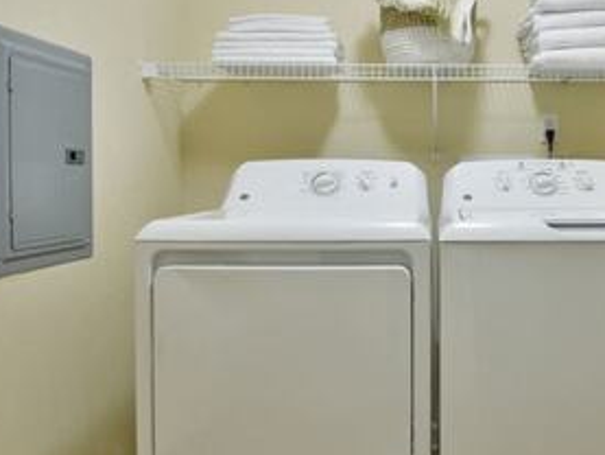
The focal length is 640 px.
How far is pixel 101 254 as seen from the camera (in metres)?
1.86

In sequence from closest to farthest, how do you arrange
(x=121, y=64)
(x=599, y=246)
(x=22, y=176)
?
(x=599, y=246) < (x=22, y=176) < (x=121, y=64)

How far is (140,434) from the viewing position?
150cm

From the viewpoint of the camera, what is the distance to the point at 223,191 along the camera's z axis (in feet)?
7.68

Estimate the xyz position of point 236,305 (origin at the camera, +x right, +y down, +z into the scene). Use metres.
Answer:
(-0.12, 0.16, 1.42)

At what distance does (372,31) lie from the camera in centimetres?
220

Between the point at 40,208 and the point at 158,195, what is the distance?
0.61m

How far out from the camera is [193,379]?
1.45 metres

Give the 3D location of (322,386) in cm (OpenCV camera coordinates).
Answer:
(5, 33, 140)

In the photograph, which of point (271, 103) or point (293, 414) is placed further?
point (271, 103)

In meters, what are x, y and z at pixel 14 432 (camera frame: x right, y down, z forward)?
(-0.58, 0.43, 1.53)

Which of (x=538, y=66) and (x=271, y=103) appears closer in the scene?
(x=538, y=66)

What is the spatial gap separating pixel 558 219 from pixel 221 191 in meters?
1.32

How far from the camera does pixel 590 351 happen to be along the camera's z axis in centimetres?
128

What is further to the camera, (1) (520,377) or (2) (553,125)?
(2) (553,125)

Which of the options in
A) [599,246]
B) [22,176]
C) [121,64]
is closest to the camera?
[599,246]

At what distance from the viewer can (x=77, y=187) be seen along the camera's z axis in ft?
5.62

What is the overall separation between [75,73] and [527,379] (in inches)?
51.1

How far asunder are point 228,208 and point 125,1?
2.27 ft

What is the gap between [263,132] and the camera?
2.29 metres

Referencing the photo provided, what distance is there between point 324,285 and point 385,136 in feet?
3.16

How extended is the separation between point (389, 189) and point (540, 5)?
2.35 ft

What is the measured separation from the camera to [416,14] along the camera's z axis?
1.88 meters
